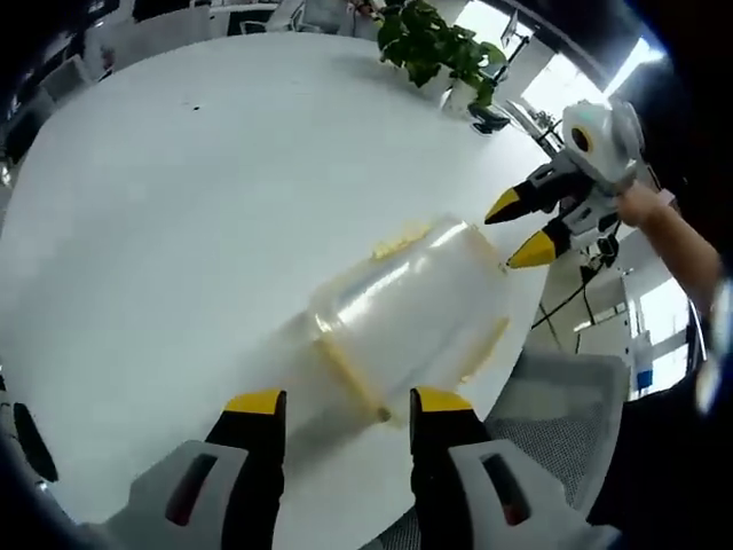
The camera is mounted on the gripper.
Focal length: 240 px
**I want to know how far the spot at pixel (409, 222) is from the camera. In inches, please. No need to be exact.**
12 in

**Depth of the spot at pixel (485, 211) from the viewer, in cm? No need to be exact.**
38 cm

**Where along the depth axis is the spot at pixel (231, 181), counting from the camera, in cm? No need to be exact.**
23 cm

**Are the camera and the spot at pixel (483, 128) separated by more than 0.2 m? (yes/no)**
Yes

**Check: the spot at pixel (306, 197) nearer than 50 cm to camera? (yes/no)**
Yes

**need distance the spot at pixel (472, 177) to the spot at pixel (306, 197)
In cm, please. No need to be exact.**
35 cm

